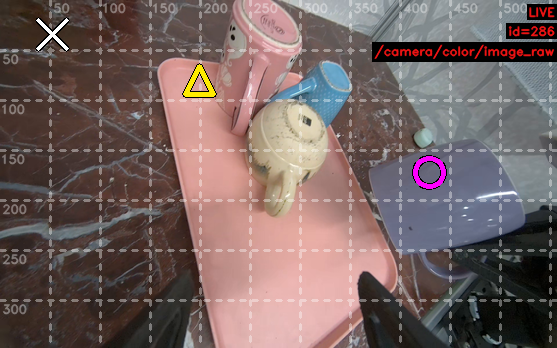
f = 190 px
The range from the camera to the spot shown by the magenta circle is 16.4cm.
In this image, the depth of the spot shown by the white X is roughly 22.7cm.
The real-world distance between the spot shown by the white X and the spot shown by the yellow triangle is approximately 16.0cm.
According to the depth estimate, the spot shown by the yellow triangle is 28.9cm from the camera.
